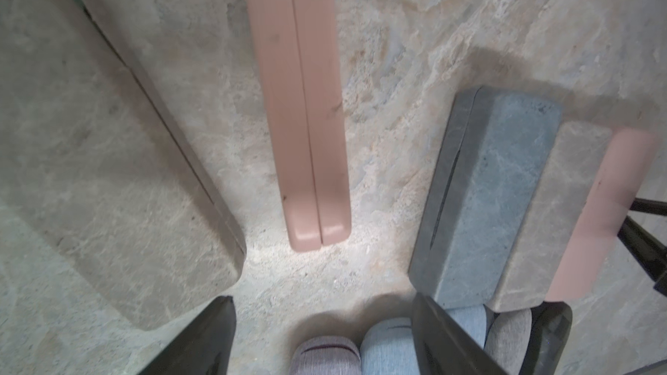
[INFO] pre-approach fingertip alignment for the grey case at (503, 125): 12.0 centimeters right, 3.4 centimeters up.
[INFO] the grey case at (503, 125) offset from the fingertips along pointing direction: 9.7 centimeters.
